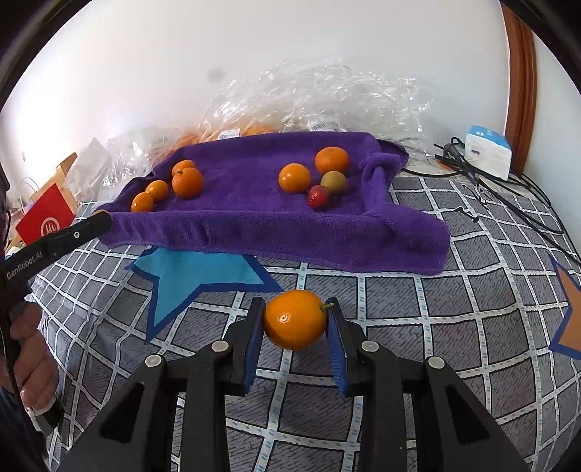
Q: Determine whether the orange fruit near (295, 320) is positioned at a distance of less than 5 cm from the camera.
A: no
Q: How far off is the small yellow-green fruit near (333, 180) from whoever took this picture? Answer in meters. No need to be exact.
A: 0.21 m
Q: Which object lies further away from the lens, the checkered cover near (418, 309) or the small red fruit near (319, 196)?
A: the small red fruit
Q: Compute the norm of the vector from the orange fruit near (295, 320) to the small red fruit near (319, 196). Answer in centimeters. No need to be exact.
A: 13 cm
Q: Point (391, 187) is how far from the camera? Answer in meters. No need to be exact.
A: 0.23 m
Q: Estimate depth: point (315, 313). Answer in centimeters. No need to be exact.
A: 10 cm
